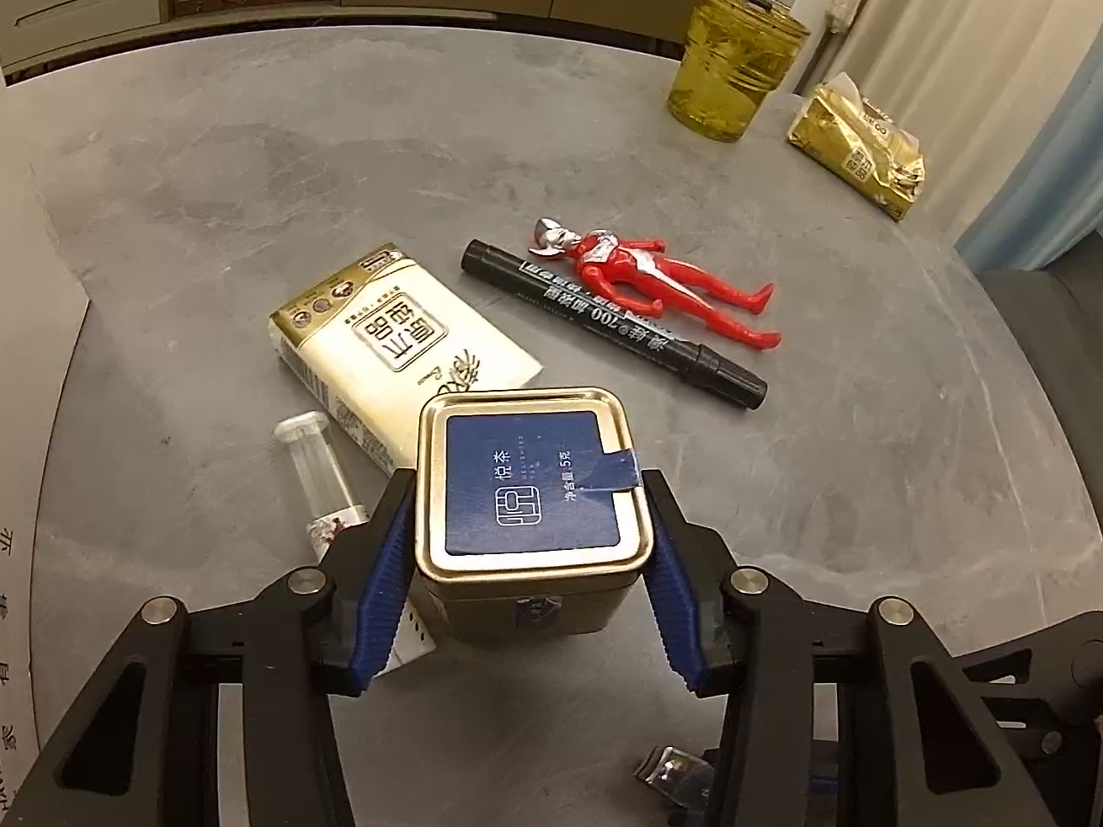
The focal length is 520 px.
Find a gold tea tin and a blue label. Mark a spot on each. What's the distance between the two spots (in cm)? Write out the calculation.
Gold tea tin: pixel (534, 530), depth ~ 9.3 cm
Blue label: pixel (529, 481), depth ~ 10.0 cm
Offset across the image ~ 0.8 cm
Depth offset = 10.0 - 9.3 = 0.7 cm
Distance = sqrt(offset across the image**2 + depth offset**2) = sqrt(0.8**2 + 0.7**2) = 1.1 cm
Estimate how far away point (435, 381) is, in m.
0.15
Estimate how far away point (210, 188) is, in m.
0.21
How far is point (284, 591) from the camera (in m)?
0.07
